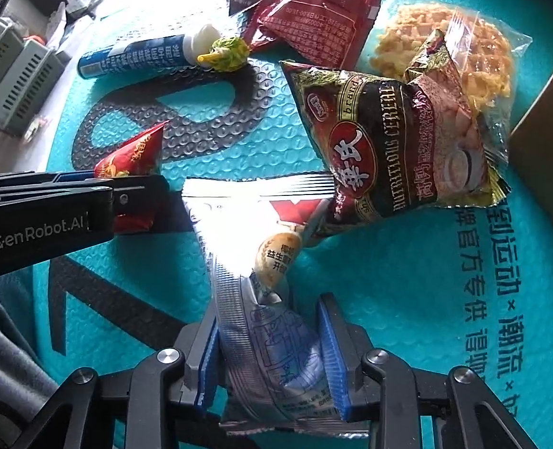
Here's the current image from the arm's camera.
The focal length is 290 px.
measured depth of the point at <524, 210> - 113 mm
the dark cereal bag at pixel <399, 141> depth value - 93 mm
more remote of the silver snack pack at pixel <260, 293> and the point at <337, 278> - The point at <337, 278>
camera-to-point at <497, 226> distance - 114 mm
